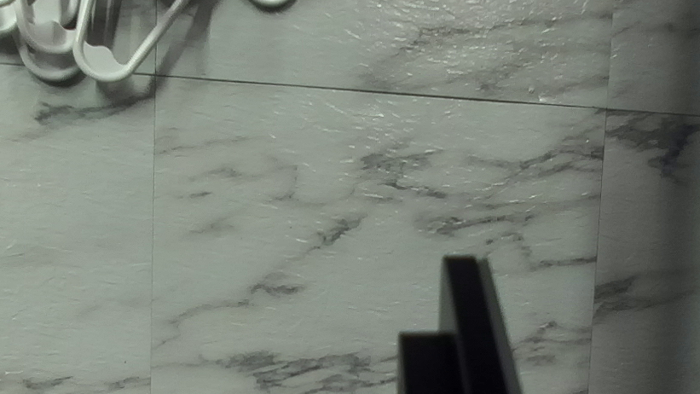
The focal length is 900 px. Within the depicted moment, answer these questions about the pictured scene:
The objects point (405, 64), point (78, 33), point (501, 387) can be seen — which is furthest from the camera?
point (405, 64)

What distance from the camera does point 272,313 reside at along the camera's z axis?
0.591 meters

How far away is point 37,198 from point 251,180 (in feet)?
0.433

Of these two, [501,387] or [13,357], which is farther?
[13,357]

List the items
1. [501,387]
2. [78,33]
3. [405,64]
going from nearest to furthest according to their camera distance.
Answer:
[501,387] → [78,33] → [405,64]

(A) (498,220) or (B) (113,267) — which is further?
(A) (498,220)

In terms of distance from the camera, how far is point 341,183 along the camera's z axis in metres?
0.602

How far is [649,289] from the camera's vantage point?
65.8cm

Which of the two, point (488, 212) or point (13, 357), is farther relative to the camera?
point (488, 212)

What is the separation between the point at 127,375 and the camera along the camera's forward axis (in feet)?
1.867

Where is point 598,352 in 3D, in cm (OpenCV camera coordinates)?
(18.1, 11.3, 64.8)

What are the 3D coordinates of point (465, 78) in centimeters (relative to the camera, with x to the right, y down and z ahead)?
(7.8, -7.9, 62.3)

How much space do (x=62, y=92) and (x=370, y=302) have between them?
0.772ft

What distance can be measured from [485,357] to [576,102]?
554 millimetres

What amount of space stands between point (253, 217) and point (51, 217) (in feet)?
0.408

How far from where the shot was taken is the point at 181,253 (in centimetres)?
57.7

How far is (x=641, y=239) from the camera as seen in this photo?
0.656 meters

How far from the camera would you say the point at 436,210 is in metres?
0.618

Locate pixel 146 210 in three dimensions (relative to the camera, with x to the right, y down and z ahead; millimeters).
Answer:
(-128, 9, 572)

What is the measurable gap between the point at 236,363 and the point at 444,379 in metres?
0.480

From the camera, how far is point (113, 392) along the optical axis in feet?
1.862

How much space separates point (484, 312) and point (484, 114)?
1.684 feet

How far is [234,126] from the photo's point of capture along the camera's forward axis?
58.5 cm
